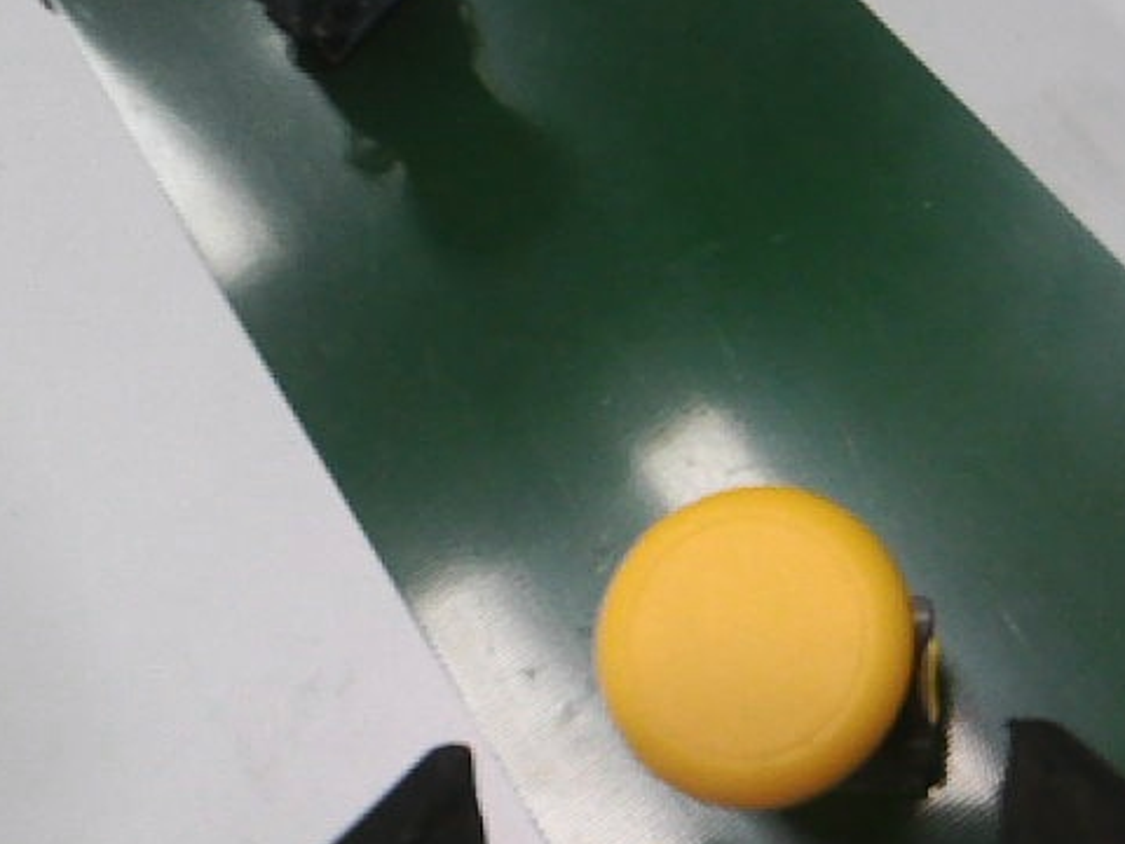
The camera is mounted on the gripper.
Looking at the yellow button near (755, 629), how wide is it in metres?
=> I'd say 0.036 metres.
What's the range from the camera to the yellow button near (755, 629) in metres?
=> I'd estimate 0.128 metres.
